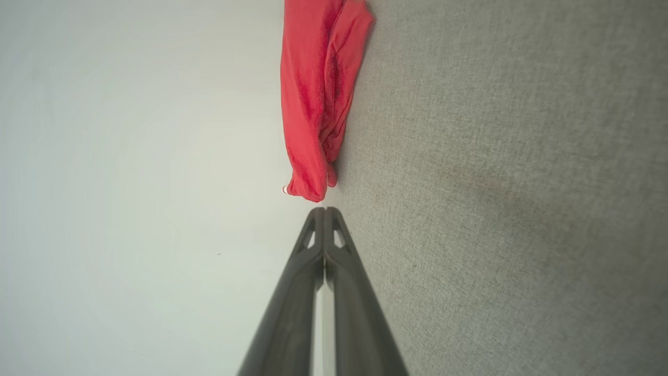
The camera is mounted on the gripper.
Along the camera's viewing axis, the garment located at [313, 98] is 25.8 cm out.
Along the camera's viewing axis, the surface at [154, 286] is 65.5 cm out.
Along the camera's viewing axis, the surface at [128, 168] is 51.9 cm out.
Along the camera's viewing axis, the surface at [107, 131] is 48.0 cm out.
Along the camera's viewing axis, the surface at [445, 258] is 16.1 cm out.
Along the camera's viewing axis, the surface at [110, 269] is 60.4 cm out.
